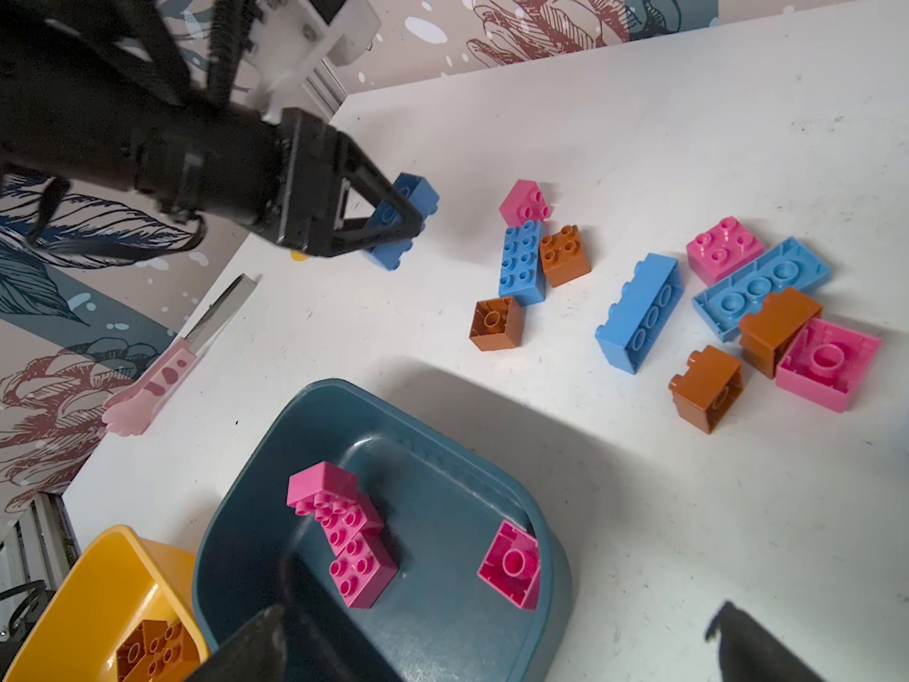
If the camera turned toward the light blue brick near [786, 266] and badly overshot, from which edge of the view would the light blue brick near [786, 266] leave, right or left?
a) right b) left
b)
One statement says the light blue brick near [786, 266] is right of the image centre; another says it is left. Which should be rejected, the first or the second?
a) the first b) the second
b)
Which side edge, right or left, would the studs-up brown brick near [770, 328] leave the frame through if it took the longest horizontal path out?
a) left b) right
a)
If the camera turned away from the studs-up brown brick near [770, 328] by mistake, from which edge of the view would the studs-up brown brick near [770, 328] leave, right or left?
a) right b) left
a)
